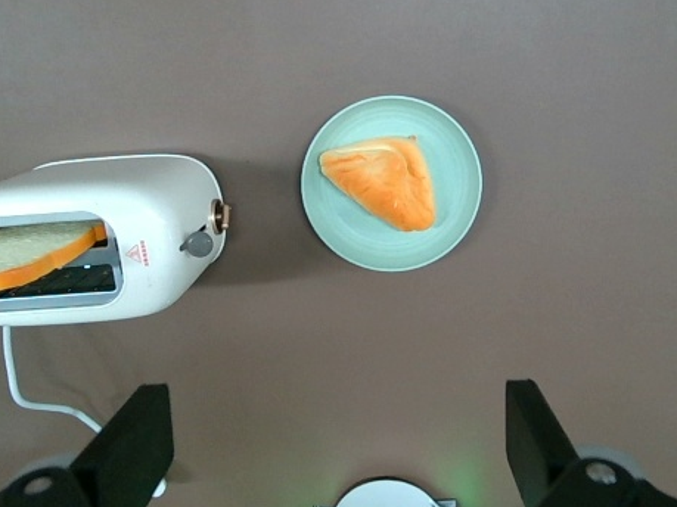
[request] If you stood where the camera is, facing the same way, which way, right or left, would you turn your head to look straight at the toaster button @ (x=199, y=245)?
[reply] Left
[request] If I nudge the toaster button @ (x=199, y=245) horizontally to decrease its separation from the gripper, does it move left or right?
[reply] Right
